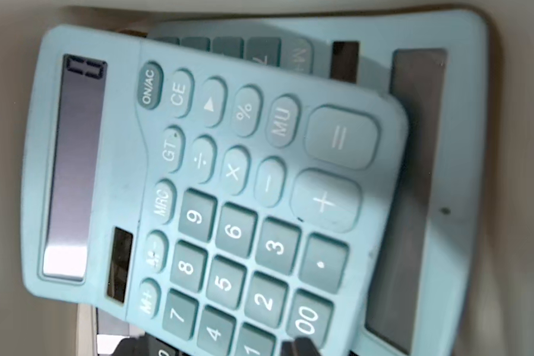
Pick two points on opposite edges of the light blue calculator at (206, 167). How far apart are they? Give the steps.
Real size ≈ 11.6 cm
Opposite edges: (167, 343), (231, 58)
Size in the image = √((231 - 167)² + (343 - 58)²) = 292 px
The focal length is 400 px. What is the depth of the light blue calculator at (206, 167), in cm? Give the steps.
Depth = focal length · real size / size in the image = 400 · 11.6 / 292 = 15.9 cm
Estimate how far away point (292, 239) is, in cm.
14.6
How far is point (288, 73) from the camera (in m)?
0.142
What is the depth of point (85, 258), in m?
0.190
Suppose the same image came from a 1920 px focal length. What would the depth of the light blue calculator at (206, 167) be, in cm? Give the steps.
Depth = focal length · real size / size in the image = 1920 · 11.6 / 292 = 76.3 cm
